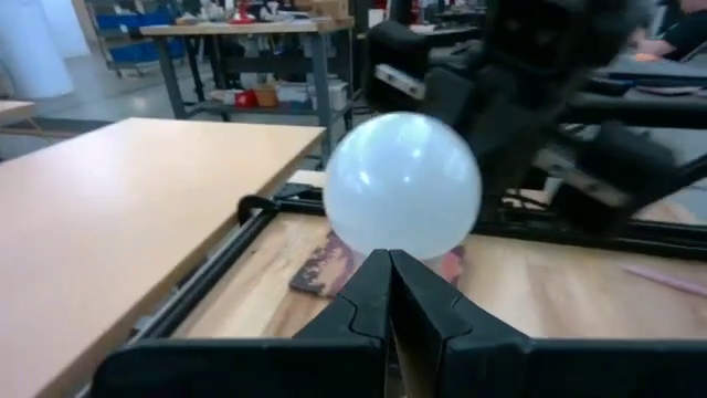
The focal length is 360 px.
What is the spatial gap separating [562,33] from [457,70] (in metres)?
0.055

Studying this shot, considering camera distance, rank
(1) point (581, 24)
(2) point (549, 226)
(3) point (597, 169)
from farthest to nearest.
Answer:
1. (2) point (549, 226)
2. (3) point (597, 169)
3. (1) point (581, 24)

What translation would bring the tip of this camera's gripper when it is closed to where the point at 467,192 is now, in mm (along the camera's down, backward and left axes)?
(-22, -13, -28)

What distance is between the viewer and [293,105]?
2.602 metres

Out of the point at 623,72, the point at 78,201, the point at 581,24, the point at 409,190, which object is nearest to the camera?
the point at 409,190

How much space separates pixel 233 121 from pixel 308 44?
901 mm

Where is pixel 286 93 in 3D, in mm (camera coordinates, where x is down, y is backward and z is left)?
(-794, -2612, 511)

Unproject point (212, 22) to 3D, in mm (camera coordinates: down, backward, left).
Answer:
(-1180, -2335, 947)

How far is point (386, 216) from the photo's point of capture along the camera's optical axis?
0.116 m

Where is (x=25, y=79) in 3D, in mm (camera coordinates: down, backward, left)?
(-1414, -4075, 3802)

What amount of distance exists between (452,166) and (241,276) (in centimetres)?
45.4

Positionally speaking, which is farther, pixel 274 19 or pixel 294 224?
pixel 274 19

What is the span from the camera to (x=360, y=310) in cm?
6.6

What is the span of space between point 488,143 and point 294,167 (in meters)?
0.723

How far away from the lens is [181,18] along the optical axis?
8.233 ft

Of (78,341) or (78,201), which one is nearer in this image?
(78,341)

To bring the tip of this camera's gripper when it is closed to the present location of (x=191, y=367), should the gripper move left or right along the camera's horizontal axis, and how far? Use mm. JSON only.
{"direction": "left", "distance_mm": 26}

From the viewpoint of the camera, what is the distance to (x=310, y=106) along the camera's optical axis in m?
2.560

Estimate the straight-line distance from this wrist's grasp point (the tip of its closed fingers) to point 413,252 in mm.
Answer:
15

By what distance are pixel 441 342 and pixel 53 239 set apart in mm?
752

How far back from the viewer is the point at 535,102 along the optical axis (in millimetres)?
199

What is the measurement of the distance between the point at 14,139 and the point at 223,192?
3535mm

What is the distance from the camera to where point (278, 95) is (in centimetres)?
263.5

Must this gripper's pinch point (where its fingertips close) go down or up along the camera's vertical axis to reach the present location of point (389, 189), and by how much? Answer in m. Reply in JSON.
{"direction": "up", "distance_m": 0.023}

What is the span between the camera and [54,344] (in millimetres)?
408

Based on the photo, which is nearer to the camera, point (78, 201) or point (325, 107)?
point (78, 201)

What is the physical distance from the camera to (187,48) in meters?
3.055
